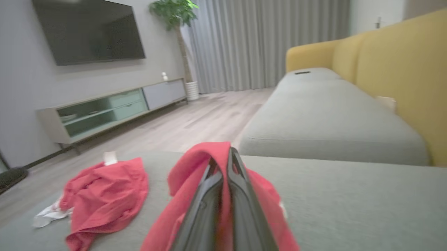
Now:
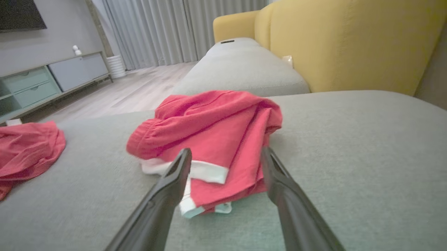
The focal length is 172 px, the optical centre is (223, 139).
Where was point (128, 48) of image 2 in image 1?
[204, 75]
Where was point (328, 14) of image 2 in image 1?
out of view
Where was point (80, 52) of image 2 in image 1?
[167, 78]
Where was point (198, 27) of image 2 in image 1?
[269, 57]
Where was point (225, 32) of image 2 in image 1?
[299, 62]
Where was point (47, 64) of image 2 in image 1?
[141, 87]
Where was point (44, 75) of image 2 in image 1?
[138, 95]
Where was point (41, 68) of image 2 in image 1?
[137, 89]
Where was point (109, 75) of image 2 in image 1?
[185, 98]
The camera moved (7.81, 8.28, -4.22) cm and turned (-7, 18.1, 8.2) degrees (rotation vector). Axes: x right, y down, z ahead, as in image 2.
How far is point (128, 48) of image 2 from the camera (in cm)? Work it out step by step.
Same point in image 1: (204, 75)
Lens distortion: small
Corrected for the turn = (204, 75) rotated by (7, -18.1, -8.2) degrees = (129, 50)
Parallax in y = 50 - 48 = 2 px, too small to triangulate
Depth ≈ 352.8 cm
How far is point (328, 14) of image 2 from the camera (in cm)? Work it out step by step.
Same point in image 1: out of view, so can't triangulate
Depth ≈ 50.6 cm
